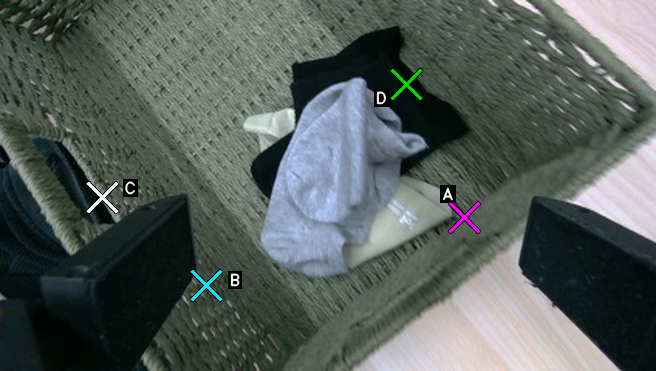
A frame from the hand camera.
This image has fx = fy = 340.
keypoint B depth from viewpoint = 261 mm
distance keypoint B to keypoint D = 216 mm
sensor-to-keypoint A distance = 239 mm
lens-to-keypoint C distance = 235 mm
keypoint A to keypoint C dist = 256 mm
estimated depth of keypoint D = 249 mm
